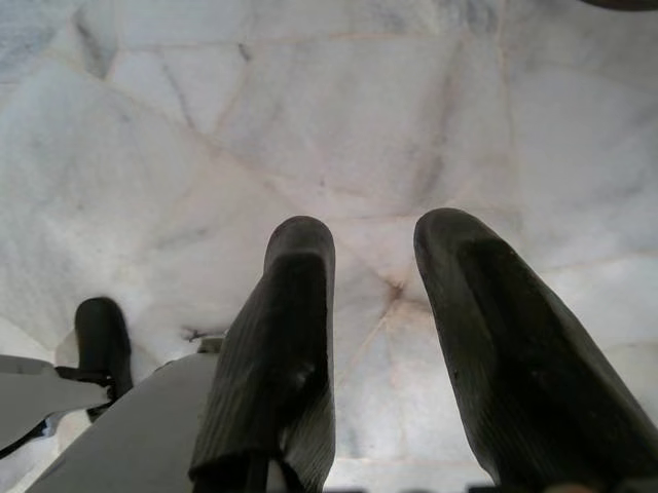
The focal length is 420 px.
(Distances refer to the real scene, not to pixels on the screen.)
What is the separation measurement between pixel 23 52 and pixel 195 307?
0.476m

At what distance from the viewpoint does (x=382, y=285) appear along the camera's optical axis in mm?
658

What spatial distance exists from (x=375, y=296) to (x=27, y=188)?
0.562 metres

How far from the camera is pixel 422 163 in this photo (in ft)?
2.234

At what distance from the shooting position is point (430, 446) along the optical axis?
0.648 metres

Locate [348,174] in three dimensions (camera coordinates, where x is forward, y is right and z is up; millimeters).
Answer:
(670, 34, 109)

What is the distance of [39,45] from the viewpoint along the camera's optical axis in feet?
2.118

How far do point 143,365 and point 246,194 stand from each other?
305 millimetres

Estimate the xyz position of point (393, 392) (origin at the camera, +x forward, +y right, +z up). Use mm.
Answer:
(647, 104, -236)

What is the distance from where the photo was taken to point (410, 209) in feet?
2.209

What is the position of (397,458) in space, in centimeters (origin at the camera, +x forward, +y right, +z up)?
(64.4, 11.0, -33.8)

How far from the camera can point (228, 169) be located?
0.656 m

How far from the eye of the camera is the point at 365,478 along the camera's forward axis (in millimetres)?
639

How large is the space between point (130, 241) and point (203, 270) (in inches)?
4.76

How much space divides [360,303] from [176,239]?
0.994 feet

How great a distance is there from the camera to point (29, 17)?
64.8 centimetres

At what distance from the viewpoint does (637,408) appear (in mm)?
89

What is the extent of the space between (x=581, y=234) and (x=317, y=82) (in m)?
0.512
